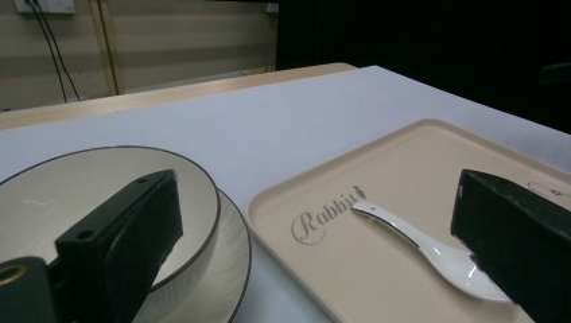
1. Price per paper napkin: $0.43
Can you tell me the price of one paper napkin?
$0.43
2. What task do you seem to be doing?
Probably picking up the spoon
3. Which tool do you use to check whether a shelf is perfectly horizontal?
A spirit level
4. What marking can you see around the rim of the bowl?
There is a thin dark line running around the rim.
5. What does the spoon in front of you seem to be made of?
It looks like glossy white ceramic or a similar hard plastic.
6. Give an estimate of the distance between the spot at 404,298 and the spoon at 431,253. Use mm. Just the number.
51
